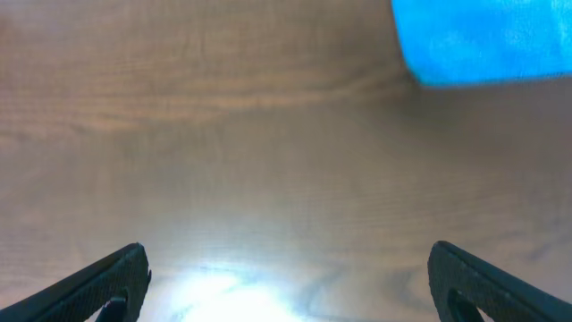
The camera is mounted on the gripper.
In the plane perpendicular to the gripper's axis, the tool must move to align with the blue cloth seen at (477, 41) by 21 cm right and 6 cm up.
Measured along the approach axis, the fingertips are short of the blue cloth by 27 cm.
